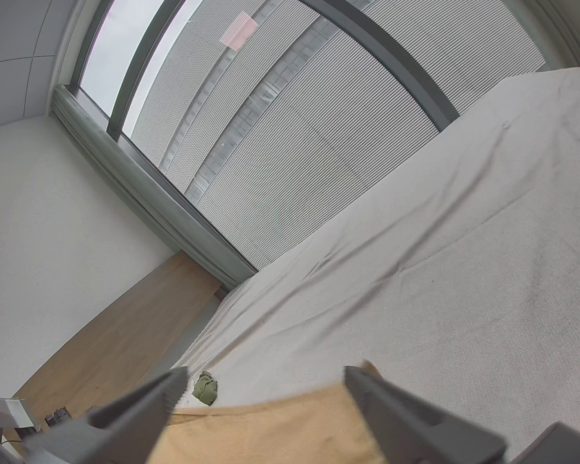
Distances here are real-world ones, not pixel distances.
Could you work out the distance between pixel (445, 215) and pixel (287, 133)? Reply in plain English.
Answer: 94.8 centimeters or so.
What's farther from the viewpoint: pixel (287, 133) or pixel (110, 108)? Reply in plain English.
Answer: That's pixel (110, 108).
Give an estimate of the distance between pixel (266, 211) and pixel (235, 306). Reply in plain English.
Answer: I get 59.2 centimeters.
